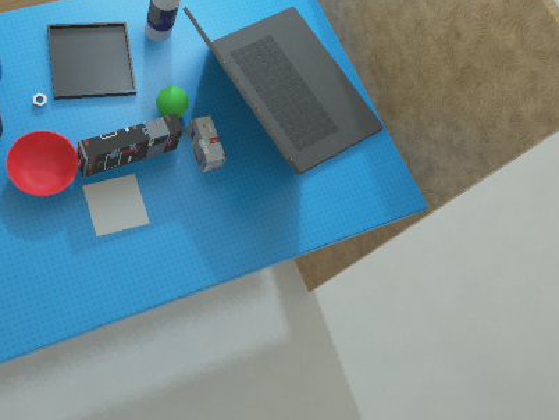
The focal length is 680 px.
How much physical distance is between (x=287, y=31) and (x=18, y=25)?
58.9 centimetres

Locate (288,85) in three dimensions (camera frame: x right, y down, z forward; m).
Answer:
(0.019, -0.269, 1.468)

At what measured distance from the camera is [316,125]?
1.454 meters

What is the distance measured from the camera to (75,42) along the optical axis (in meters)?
1.360

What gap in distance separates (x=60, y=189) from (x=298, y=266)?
1.075m

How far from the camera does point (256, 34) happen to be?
58.70 inches

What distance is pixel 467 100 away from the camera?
127.4 cm

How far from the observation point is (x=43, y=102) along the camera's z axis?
1.284 m

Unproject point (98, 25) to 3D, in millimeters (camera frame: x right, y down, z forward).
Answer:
(-383, -391, 1382)

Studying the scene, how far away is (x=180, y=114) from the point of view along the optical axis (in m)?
1.337

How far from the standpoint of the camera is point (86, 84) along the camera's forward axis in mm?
1337

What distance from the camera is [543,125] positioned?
1.149 metres

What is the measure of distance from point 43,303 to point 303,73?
0.734m

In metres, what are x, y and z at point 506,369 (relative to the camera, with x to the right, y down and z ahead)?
(0.684, 0.480, 2.265)

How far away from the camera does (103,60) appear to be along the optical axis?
1366mm
